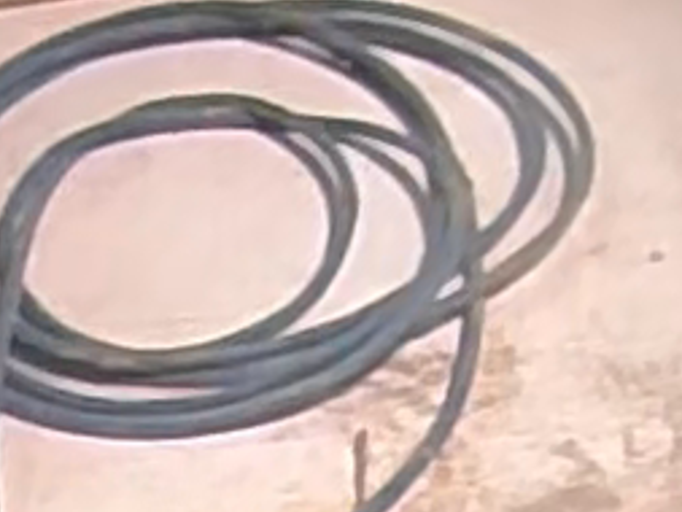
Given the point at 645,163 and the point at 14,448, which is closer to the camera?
the point at 14,448

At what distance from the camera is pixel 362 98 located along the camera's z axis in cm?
98.5

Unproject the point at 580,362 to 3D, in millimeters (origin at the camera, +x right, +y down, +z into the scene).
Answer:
(111, 49, 855)

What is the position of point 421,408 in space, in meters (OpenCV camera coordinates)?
(0.037, 0.069, 0.835)

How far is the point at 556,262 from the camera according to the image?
896mm

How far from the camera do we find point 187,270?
890 mm

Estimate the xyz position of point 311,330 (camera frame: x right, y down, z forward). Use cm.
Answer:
(-1.4, 3.5, 86.3)

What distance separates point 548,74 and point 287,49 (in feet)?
0.473

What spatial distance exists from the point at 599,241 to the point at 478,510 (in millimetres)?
177

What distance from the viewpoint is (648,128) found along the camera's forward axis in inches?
37.79

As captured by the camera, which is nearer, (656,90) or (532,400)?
(532,400)

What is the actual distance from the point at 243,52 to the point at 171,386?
249 mm

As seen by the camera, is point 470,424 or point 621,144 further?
point 621,144

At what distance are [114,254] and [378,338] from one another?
14.1 cm

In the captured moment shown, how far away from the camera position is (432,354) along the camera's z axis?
2.815ft

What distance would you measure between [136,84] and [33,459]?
271 millimetres

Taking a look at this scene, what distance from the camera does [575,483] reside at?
0.807m

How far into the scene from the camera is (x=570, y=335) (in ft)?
2.838

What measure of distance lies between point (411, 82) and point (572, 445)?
9.86 inches

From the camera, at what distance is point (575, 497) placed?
2.629 ft

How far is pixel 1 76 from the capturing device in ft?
3.312
